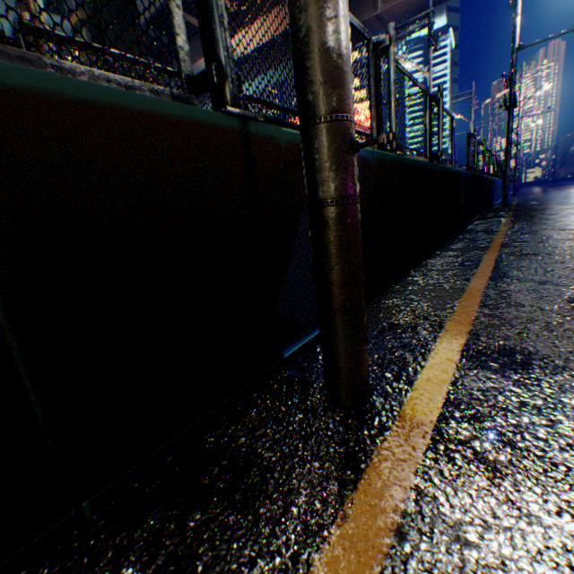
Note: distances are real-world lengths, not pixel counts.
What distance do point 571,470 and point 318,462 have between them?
77cm

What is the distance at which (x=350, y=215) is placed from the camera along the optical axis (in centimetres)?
106

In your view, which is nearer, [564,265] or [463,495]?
[463,495]

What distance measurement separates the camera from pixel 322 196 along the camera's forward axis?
1.05m

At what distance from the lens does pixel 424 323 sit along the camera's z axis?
6.66ft

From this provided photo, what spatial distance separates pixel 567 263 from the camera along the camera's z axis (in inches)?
120

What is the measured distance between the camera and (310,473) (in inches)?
38.5

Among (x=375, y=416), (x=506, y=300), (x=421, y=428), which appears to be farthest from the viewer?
(x=506, y=300)

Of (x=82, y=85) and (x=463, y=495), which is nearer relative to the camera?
(x=463, y=495)

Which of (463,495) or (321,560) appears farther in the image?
(463,495)

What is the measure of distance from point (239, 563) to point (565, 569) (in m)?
0.77

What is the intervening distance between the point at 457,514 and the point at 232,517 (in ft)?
2.11

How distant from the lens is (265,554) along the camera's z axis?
0.76 metres

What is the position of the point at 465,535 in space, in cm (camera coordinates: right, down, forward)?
(46, 65, 75)

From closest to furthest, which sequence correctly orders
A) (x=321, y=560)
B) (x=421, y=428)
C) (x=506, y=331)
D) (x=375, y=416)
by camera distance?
(x=321, y=560) < (x=421, y=428) < (x=375, y=416) < (x=506, y=331)

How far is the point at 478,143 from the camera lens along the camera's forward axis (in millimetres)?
10555

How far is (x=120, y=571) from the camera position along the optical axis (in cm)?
76

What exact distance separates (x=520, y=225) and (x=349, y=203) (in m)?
7.28

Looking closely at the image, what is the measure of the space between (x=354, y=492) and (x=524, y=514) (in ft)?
1.47

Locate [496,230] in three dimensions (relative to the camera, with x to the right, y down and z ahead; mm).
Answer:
(4452, -1211, 6102)

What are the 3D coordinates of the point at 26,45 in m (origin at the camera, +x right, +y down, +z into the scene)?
(-2.14, -1.98, 2.35)

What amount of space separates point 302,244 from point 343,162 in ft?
3.10

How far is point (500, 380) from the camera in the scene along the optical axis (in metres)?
1.33
